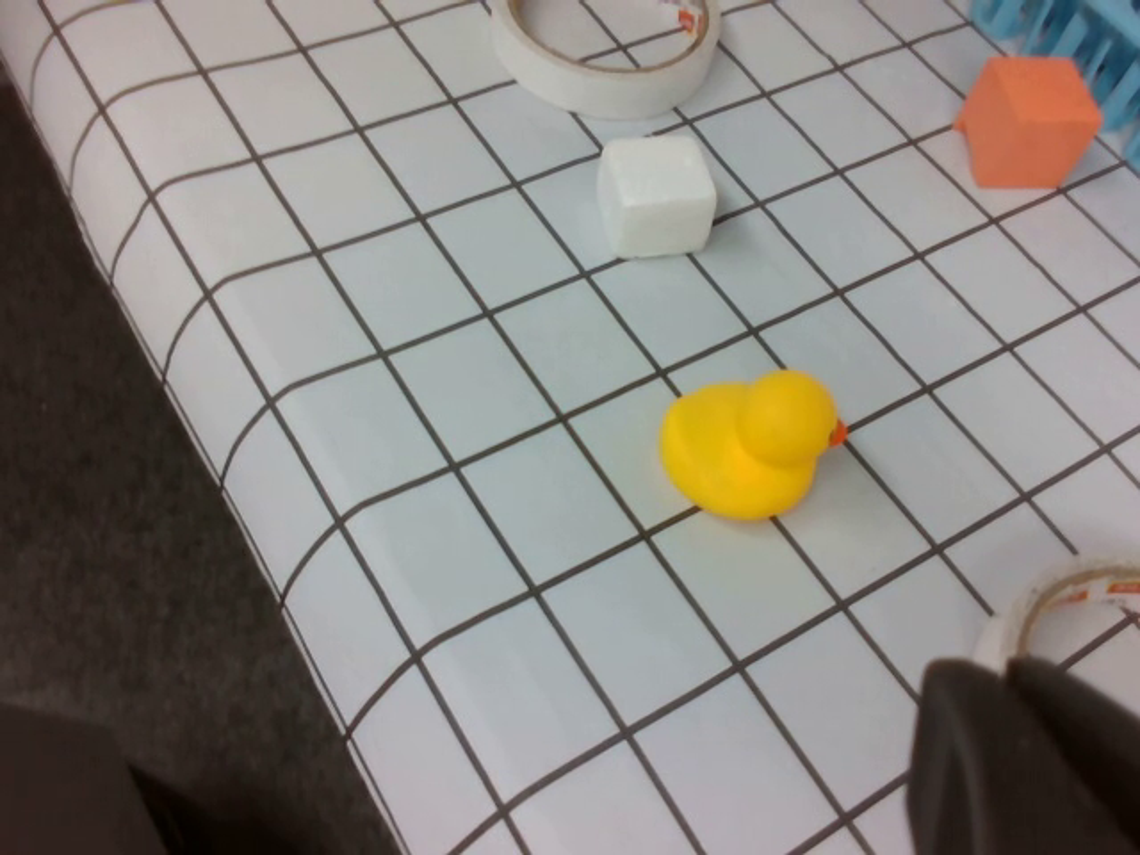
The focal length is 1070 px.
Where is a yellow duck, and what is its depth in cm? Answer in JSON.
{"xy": [749, 447], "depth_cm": 32.7}
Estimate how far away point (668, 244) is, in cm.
39.7
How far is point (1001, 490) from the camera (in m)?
0.37
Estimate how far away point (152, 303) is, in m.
0.38
